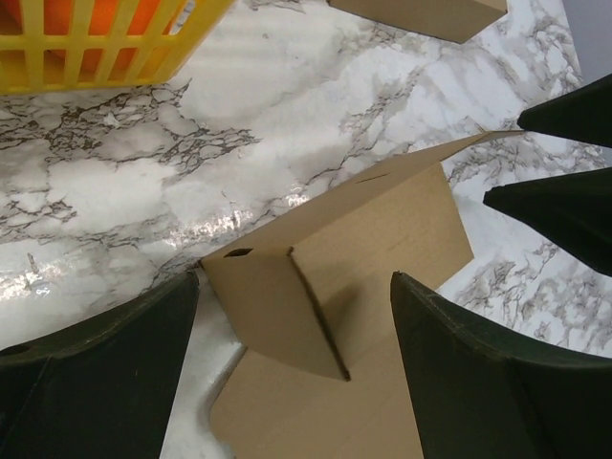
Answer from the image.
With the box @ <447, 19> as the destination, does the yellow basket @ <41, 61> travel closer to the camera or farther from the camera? Farther.
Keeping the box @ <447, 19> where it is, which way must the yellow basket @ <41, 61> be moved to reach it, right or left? Right.
